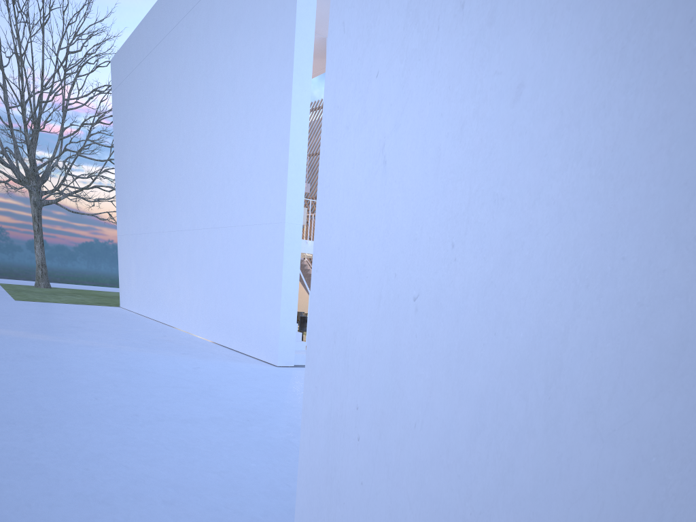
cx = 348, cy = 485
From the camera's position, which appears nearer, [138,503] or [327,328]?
[327,328]

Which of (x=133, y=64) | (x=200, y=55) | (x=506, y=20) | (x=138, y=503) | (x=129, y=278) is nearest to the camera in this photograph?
(x=506, y=20)

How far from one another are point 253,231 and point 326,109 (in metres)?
5.35

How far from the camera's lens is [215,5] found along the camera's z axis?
6228mm

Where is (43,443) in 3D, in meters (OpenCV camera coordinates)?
(-1.49, -0.21, 2.74)

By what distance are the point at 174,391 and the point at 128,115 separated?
8275 mm

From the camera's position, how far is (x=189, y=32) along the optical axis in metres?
6.94

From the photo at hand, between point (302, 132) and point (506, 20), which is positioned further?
point (302, 132)

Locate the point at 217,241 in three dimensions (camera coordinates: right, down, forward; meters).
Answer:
(-1.60, -3.01, 6.89)

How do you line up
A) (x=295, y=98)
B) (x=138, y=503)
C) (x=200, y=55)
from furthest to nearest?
(x=200, y=55), (x=295, y=98), (x=138, y=503)

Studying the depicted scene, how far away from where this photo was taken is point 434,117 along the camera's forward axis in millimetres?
884

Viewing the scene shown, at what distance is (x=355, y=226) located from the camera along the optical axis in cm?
109

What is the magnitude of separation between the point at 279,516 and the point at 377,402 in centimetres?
116

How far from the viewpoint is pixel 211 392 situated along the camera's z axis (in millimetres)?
4296

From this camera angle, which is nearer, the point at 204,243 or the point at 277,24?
the point at 277,24

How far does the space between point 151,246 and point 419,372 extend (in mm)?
9774

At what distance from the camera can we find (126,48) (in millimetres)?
9355

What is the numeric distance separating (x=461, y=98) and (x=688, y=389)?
1.84ft

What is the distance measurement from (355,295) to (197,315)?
728 cm

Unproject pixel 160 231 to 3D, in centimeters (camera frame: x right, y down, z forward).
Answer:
(-295, -401, 882)

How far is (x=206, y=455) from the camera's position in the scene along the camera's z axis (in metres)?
2.81

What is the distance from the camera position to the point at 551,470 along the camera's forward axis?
2.52 feet

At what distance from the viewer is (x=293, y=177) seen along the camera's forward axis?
5308 mm
